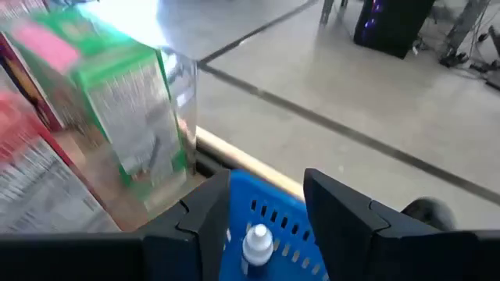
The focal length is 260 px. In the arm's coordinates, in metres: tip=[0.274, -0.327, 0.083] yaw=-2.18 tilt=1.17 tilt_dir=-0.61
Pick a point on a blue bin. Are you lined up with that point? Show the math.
Blue bin: at (262, 205)
Going straight down, the gripper lands at: (266, 237)
Offset right in the picture ≈ -0.001 m
Offset up in the picture ≈ 0.021 m
Picture right, in the arm's axes = (cos(yaw), sin(yaw)) = (cos(-2.18), sin(-2.18)) = (-0.572, -0.820)
Picture up, in the arm's axes = (-sin(yaw), cos(yaw)) = (0.820, -0.572)
Move = offset right * picture right + offset up * picture up = -0.001 * (-0.572, -0.820) + 0.021 * (0.820, -0.572) = (0.018, -0.011) m
New position = tip + move = (0.274, -0.327) + (0.018, -0.011) = (0.292, -0.338) m
Distance to move = sqrt(0.018^2 + (-0.011)^2) = 0.021 m
Lined up (within 0.02 m)? 0.021 >= 0.02, so no
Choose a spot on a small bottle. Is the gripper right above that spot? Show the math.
Small bottle: at (258, 241)
Going straight down, the gripper lands at: (266, 237)
Offset right in the picture ≈ -0.005 m
Offset up in the picture ≈ -0.002 m
Picture right, in the arm's axes = (cos(yaw), sin(yaw)) = (cos(-2.18), sin(-2.18)) = (-0.572, -0.820)
Picture up, in the arm's axes = (-sin(yaw), cos(yaw)) = (0.820, -0.572)
Move = offset right * picture right + offset up * picture up = -0.005 * (-0.572, -0.820) + (-0.002) * (0.820, -0.572) = (0.001, 0.005) m
New position = tip + move = (0.274, -0.327) + (0.001, 0.005) = (0.275, -0.322) m
Distance to move = sqrt(0.001^2 + 0.005^2) = 0.005 m
Lined up (within 0.02 m)? 0.005 < 0.02, so yes
